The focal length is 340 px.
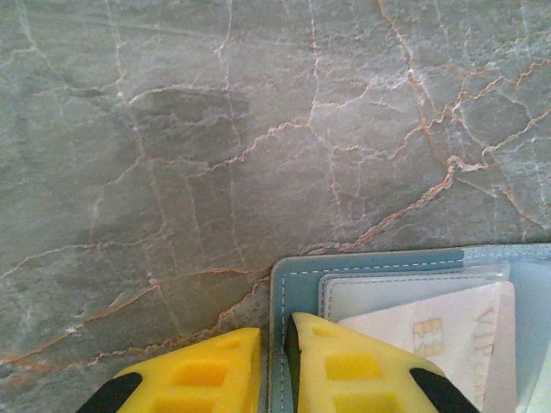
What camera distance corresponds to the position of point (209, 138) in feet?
0.265

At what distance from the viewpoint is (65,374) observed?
0.273 ft

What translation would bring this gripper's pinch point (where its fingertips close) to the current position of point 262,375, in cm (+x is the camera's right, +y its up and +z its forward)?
(-0.4, -1.3, 0.1)

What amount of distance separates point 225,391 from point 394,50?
0.290 ft

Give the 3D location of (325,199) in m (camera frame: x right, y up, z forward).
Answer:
(0.014, 0.002, 0.091)

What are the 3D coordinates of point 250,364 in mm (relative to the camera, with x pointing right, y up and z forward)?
(-4, -33, 72)

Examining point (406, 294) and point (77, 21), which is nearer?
point (77, 21)

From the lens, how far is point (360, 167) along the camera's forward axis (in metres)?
0.092

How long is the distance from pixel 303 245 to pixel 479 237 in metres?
0.059

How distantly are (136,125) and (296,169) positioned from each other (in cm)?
4.0

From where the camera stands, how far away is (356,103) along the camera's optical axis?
8.8cm

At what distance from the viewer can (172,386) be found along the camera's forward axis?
61 mm

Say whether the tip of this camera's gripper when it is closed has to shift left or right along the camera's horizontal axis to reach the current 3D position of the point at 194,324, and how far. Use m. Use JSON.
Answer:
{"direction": "left", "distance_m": 0.022}

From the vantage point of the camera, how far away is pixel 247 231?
3.44 inches

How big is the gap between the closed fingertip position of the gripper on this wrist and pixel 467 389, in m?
0.061

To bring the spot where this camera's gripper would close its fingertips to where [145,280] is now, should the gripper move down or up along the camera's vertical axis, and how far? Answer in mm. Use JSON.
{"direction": "up", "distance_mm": 17}

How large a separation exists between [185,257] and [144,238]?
0.43 inches

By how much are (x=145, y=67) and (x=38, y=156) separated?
0.030 m

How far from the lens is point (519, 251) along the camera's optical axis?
107 millimetres

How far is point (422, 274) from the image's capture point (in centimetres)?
9.7

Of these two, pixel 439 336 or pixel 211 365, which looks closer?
pixel 211 365

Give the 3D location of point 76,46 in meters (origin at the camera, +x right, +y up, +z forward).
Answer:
(-0.041, 0.034, 0.071)

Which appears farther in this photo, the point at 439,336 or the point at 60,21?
the point at 439,336

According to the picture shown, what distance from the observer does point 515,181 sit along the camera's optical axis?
105 millimetres

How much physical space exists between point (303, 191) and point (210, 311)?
40mm
